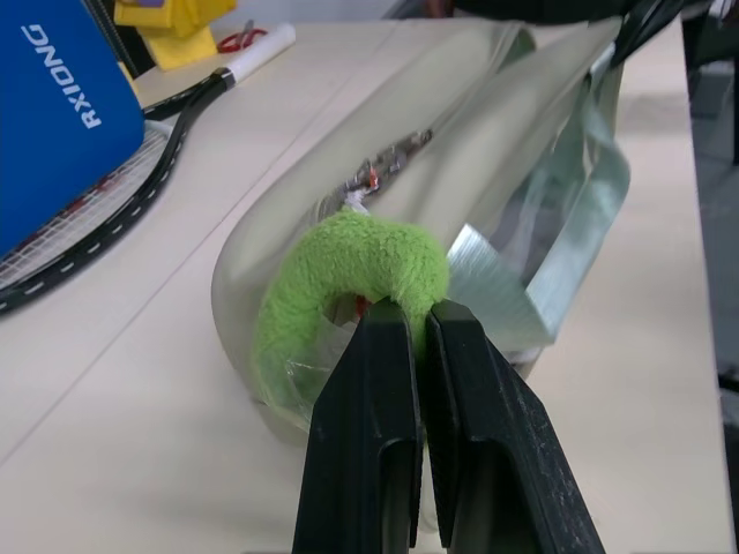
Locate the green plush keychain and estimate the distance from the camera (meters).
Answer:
(352, 278), 0.097 meters

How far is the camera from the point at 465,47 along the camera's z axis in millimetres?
201

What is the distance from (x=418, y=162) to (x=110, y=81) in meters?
0.447

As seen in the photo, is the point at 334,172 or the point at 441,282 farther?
the point at 334,172

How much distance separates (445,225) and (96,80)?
0.461 metres

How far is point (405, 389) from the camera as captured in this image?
6.6cm

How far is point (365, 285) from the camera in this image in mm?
96

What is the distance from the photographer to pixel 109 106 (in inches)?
17.64

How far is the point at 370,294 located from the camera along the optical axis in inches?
3.75

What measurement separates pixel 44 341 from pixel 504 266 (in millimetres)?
350

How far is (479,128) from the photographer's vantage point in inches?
5.52

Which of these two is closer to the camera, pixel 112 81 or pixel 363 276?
pixel 363 276

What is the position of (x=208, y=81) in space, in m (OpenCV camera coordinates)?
(-0.212, -0.255, 0.584)

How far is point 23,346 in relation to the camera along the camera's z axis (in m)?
0.328

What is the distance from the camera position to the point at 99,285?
36.5 cm

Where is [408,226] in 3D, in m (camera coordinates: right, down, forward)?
(0.008, -0.010, 0.094)

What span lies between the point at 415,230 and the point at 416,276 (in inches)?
0.42

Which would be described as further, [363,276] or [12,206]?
[12,206]
